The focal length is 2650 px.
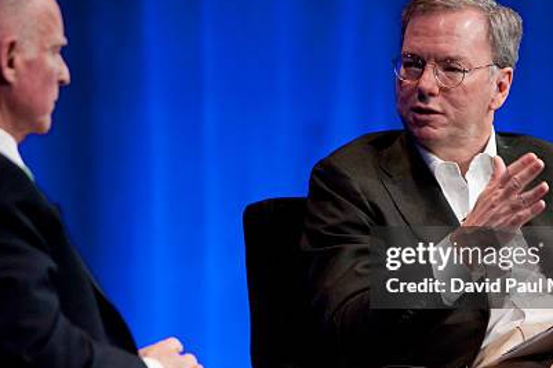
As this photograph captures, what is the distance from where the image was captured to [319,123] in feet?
27.9

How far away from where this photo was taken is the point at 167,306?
8.25 metres

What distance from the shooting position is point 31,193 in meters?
3.85

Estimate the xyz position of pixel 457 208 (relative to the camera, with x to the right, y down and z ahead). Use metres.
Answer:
(0.41, 0.06, 6.02)

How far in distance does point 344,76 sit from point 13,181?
15.6 feet

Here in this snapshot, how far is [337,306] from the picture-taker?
5493 mm

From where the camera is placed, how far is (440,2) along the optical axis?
6148 millimetres

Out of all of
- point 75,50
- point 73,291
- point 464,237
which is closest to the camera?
point 73,291

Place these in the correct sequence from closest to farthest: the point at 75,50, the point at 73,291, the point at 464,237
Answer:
the point at 73,291, the point at 464,237, the point at 75,50

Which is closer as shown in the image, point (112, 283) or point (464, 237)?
point (464, 237)

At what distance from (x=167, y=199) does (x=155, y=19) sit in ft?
1.83

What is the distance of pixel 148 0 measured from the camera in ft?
26.6

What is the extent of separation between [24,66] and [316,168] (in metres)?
2.11

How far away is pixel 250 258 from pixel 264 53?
8.18 feet

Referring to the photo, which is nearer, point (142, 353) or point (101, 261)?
point (142, 353)

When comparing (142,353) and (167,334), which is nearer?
(142,353)

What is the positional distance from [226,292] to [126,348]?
13.4ft

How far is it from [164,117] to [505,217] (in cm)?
315

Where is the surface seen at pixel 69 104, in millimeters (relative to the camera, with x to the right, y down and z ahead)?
(-621, -240, 7953)

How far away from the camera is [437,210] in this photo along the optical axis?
5877 mm

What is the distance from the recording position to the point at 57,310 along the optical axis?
12.3ft

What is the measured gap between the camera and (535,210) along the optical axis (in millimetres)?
5091

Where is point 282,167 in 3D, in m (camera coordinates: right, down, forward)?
(0.02, -0.05, 8.43)
